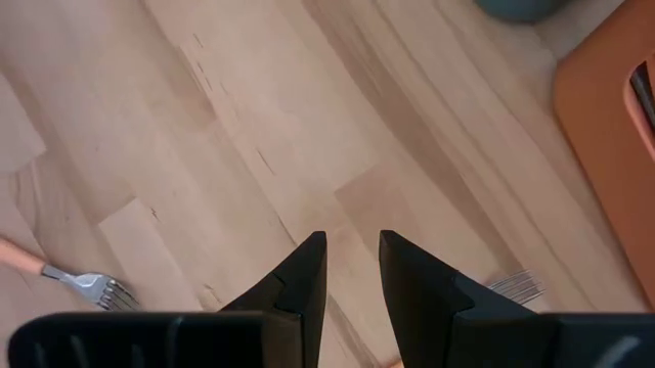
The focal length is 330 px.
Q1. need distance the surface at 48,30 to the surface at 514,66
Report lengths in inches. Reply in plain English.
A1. Roughly 16 inches.

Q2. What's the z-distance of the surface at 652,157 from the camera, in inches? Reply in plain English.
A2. It's about 7 inches away.

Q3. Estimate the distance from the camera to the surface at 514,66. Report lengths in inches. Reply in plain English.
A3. Looks like 11 inches.

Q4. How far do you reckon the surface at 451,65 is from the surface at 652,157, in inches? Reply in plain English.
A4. Close to 6 inches.

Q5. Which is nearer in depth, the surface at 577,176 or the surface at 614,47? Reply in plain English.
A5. Pretty sure it's the surface at 614,47.

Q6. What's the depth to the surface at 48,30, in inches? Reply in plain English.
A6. Roughly 11 inches from the viewpoint.

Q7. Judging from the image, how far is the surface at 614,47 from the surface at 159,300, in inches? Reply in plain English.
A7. Around 14 inches.

